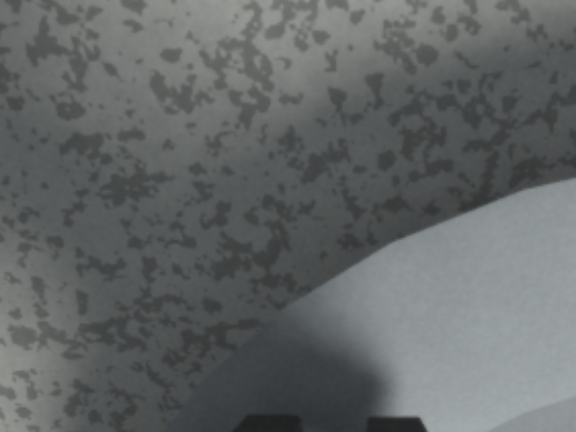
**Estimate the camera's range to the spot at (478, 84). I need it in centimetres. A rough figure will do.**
8 cm

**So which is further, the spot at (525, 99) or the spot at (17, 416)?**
The spot at (17, 416)

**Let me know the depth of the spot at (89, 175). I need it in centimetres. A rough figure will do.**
9 cm

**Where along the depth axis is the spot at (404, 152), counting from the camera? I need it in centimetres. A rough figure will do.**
8 cm

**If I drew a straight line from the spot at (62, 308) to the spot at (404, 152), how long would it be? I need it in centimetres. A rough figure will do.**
5 cm

